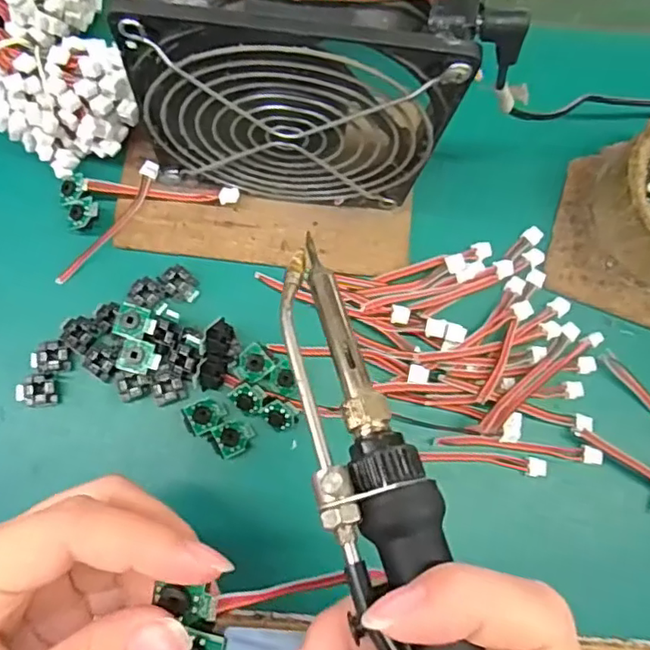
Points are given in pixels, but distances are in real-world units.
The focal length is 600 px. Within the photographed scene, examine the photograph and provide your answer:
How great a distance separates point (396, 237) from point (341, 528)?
17.9 cm

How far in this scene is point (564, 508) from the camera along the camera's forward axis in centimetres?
28.4

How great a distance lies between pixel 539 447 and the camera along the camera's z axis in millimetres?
286

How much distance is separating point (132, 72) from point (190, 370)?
12.4 cm

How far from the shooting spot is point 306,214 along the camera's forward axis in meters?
0.30

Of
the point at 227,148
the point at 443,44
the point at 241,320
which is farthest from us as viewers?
the point at 241,320

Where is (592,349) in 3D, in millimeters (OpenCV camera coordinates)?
(125, 11, 295)

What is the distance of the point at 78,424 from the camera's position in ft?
0.88

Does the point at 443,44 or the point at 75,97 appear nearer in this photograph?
the point at 443,44

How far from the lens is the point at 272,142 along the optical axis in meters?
0.24

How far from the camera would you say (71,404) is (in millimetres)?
269

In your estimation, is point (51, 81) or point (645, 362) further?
point (645, 362)

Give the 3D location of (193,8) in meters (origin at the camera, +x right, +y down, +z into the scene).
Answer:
(-0.041, -0.099, 0.181)

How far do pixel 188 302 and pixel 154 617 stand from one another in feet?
0.51

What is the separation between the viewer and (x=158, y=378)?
27.0cm

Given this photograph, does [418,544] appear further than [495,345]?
No

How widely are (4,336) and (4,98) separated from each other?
109 mm

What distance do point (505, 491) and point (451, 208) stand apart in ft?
0.45

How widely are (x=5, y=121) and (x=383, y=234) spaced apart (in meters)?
0.18

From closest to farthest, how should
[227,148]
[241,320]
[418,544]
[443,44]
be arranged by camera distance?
[418,544] → [443,44] → [227,148] → [241,320]

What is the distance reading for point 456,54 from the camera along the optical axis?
0.19m

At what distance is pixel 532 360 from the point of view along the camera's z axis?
11.48 inches

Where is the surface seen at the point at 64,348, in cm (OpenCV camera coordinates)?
(-12.0, 1.0, 26.8)
